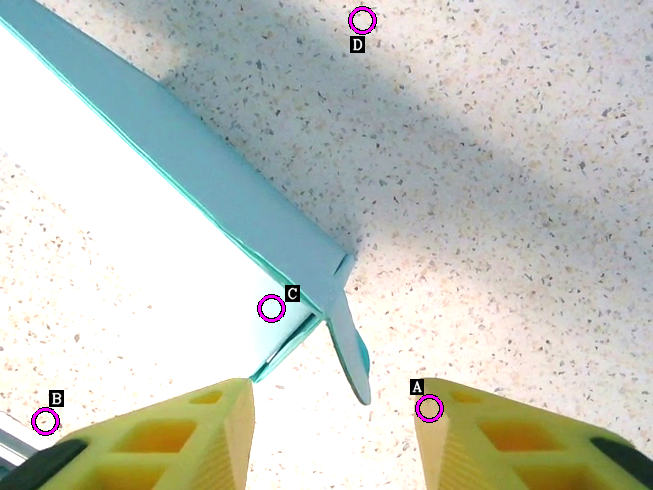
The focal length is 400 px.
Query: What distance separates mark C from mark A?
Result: 2.4 inches
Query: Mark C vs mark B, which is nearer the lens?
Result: mark C
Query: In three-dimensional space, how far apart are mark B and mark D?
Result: 11.8 inches
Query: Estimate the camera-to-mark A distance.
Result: 3.2 inches
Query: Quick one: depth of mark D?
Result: 8.8 inches
